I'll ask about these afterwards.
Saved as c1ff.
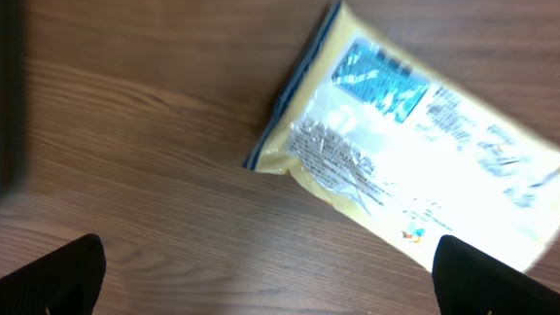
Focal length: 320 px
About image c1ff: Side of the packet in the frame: right.
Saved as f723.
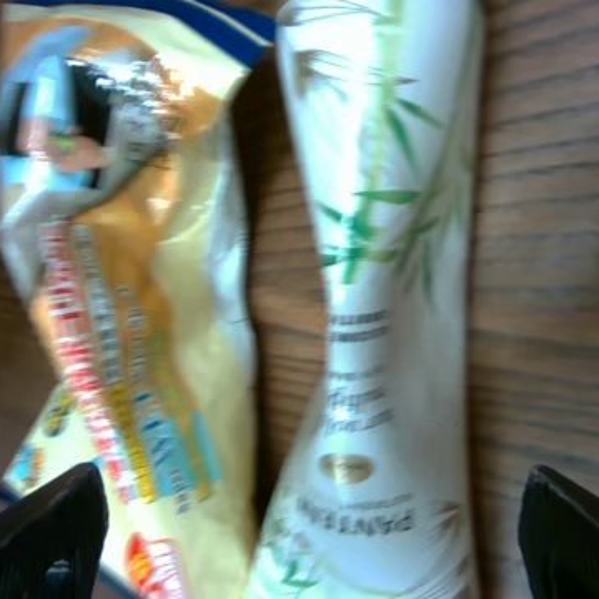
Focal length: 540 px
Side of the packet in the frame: left.
